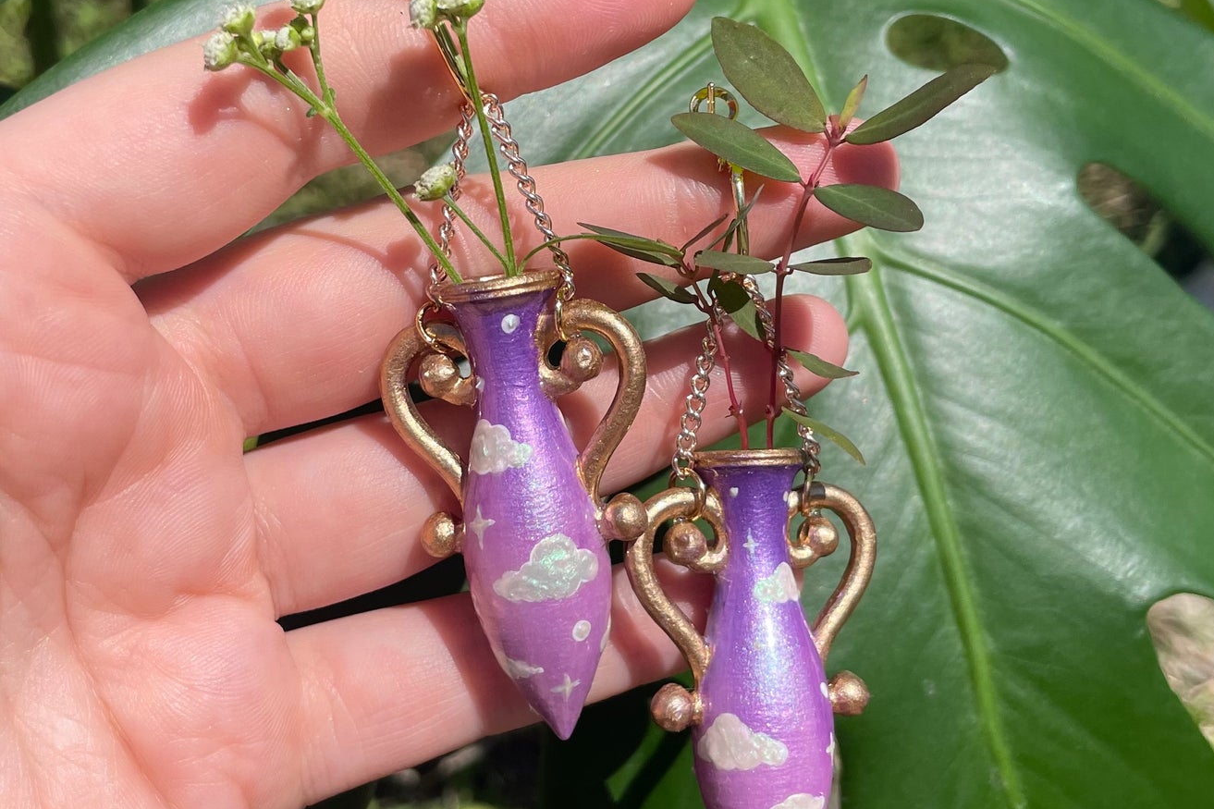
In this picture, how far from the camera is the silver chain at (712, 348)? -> 21.3 cm
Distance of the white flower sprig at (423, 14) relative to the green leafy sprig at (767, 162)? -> 3.9 cm
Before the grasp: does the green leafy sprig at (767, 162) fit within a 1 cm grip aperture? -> No
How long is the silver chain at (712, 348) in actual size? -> 4.7 cm
